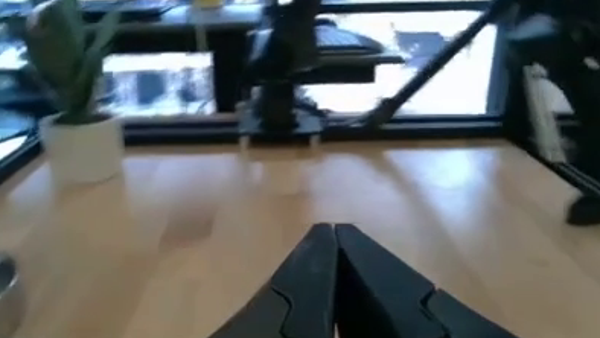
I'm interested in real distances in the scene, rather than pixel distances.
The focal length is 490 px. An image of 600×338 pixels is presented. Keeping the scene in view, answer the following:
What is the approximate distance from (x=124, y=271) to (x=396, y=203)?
0.300 m

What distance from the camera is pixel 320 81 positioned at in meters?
1.088

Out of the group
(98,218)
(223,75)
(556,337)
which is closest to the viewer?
(556,337)

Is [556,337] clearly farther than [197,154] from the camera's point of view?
No

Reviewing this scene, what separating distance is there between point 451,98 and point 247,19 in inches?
19.26

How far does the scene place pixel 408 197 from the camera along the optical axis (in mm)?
576

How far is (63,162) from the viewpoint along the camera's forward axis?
59.9 cm

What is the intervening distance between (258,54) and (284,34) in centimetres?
5.6

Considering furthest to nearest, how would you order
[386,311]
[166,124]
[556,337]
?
[166,124] → [556,337] → [386,311]

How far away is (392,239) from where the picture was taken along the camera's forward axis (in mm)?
484

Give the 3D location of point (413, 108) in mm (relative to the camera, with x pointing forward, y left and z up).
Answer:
(843, -190, 102)

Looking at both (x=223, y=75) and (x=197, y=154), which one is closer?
(x=197, y=154)

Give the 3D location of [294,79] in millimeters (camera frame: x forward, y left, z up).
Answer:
(746, 9, 135)

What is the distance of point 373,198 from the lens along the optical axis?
57.1 cm

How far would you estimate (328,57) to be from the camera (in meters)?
1.065

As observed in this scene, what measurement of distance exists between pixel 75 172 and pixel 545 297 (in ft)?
1.728

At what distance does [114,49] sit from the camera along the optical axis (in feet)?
3.429

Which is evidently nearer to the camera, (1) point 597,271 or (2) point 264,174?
(1) point 597,271

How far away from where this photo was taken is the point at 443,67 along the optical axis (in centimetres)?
73.9

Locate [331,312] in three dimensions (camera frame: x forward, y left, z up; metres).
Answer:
(0.069, -0.004, -0.020)

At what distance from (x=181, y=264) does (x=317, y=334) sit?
1.308 feet

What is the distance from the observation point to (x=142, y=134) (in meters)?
0.754

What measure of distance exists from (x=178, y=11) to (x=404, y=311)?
3.971 feet
